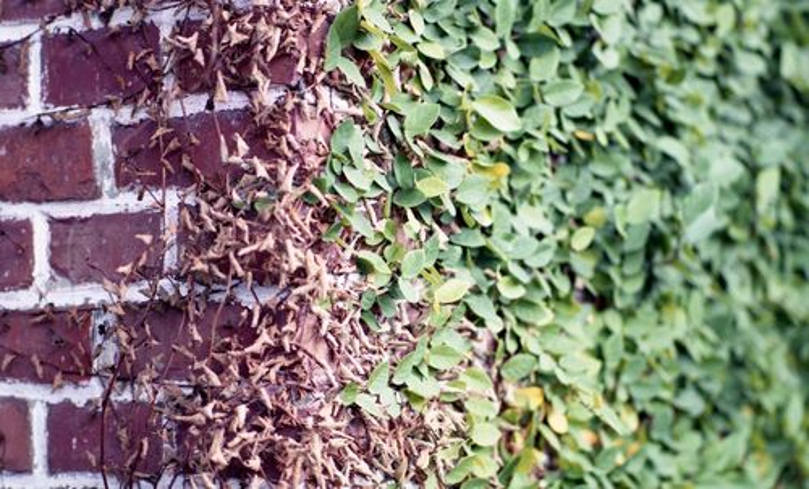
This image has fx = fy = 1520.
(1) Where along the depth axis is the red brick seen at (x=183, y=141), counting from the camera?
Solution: Roughly 44.6 inches.
